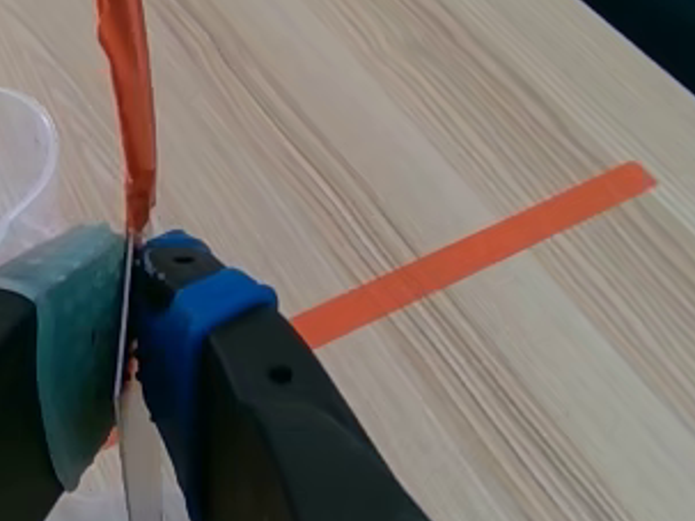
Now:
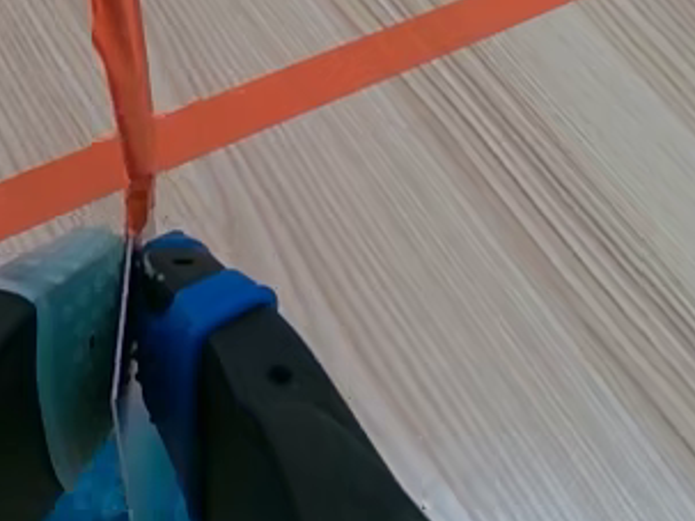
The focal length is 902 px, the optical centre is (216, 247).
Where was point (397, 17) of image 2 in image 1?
[388, 267]
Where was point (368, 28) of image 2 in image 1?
[364, 278]
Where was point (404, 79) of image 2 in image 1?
[391, 319]
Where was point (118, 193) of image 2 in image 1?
hidden
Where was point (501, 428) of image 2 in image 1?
out of view
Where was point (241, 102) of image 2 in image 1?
hidden
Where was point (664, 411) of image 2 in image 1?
out of view
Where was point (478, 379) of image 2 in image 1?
out of view
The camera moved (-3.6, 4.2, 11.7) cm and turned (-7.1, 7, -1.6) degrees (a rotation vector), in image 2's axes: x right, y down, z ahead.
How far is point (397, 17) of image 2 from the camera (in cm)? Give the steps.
In image 1: (388, 267)
Lens distortion: small
With the camera's turn undone = (388, 267) rotated by (7.1, -7, 1.6) degrees = (277, 159)
Shift in y = 159 - 17 = 142 px
Pixels from centre = 159 - 247 = -88 px
Depth = (focal length * move down - pixels from centre * move ahead) / shift = (902 * 4.2 - (-88) * 11.7) / 142 = (3788.4 - (-1029.6)) / 142 = 4818 / 142 = 33.9 cm
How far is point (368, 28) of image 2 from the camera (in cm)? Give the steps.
In image 1: (364, 278)
Lens distortion: small
With the camera's turn undone = (364, 278) rotated by (7.1, -7, 1.6) degrees = (253, 169)
Shift in y = 169 - 28 = 141 px
Pixels from centre = 169 - 247 = -78 px
Depth = (focal length * move down - pixels from centre * move ahead) / shift = (902 * 4.2 - (-78) * 11.7) / 141 = (3788.4 - (-912.6)) / 141 = 4701 / 141 = 33.3 cm
